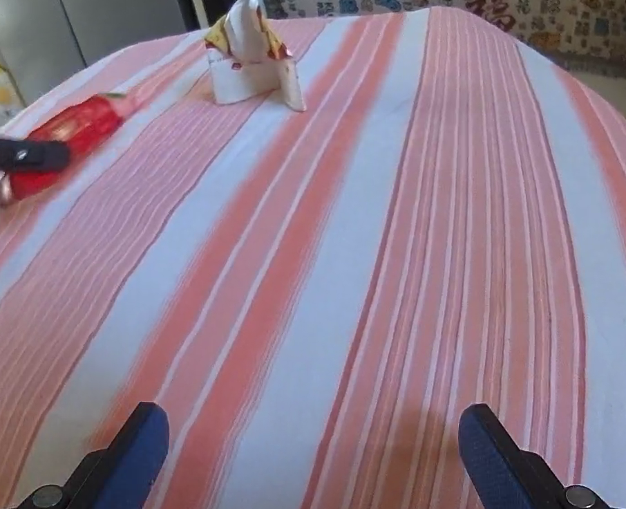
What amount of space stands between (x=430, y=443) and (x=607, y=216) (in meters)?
0.132

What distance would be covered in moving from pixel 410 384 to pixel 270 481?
52mm

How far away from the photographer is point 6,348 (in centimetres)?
16.2

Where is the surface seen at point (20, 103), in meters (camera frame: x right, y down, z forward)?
(-1.135, -0.622, 1.312)

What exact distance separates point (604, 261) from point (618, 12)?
0.976 meters

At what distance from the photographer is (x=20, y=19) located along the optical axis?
1.022 metres

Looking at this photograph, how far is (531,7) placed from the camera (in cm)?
75.9

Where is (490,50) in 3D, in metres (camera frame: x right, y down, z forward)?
(0.143, -0.169, 0.298)

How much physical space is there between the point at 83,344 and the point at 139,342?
2.9cm

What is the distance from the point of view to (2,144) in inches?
6.76

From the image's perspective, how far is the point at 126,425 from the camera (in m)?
0.094

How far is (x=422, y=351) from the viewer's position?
0.134 metres

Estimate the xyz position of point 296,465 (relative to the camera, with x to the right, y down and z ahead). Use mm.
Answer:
(-5, 61, 113)

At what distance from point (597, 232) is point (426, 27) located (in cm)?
28.4

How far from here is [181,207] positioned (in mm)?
211

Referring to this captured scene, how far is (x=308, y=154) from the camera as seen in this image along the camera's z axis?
0.743 ft

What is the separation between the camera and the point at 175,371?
14.2cm

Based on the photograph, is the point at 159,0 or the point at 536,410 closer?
the point at 536,410

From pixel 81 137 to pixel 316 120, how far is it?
0.153 m

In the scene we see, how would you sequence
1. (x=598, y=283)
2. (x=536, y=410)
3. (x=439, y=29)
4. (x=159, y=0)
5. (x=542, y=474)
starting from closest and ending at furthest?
(x=542, y=474)
(x=536, y=410)
(x=598, y=283)
(x=439, y=29)
(x=159, y=0)

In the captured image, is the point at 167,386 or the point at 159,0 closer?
the point at 167,386

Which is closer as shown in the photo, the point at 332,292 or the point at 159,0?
the point at 332,292

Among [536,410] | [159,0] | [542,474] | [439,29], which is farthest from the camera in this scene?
[159,0]
